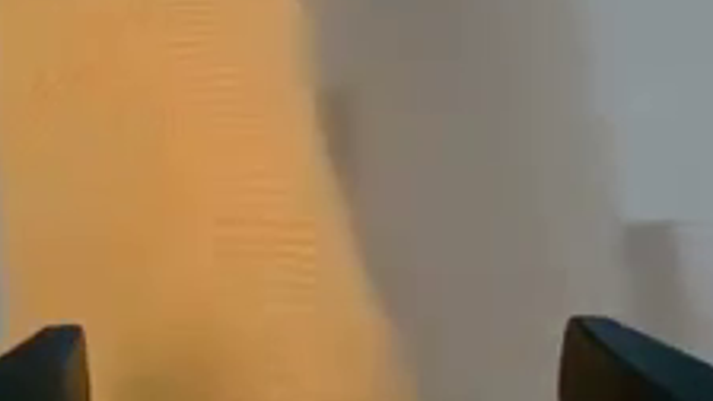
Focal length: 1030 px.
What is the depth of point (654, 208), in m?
0.169
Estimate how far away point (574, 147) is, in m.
0.174
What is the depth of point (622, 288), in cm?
16.4
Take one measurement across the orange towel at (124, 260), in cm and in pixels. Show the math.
Physical span ≈ 5.2 cm
Opposite edges: (4, 279), (347, 225)
Span in pixels = sqrt((347 - 4)^2 + (279 - 225)^2) = 347 px
